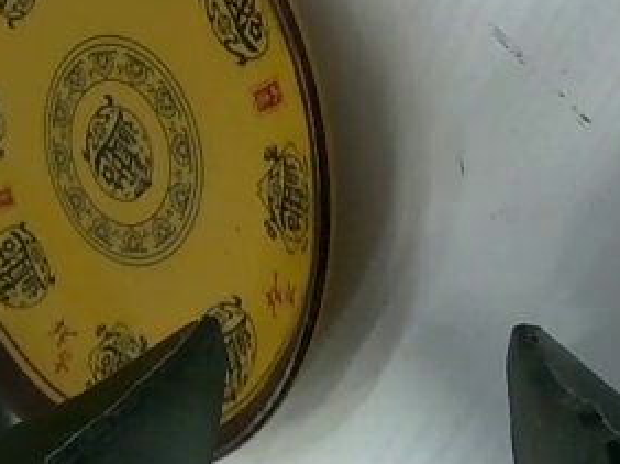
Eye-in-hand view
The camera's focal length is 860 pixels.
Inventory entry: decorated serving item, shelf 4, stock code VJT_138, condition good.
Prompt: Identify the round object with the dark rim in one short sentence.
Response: It looks like a yellow plate or tray decorated with ornate black and red characters.

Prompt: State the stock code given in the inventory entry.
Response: VJT_138

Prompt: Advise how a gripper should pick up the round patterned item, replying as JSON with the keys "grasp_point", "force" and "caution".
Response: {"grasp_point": "the outer rim", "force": "gentle but firm", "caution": "keep it level and avoid scratching the printed surface"}

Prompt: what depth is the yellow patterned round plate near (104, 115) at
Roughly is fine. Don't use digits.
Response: Two hundred ten millimetres

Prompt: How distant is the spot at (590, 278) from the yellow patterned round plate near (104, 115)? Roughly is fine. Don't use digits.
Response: One hundred twenty-two millimetres

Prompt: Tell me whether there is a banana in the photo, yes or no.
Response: No, there isn't.

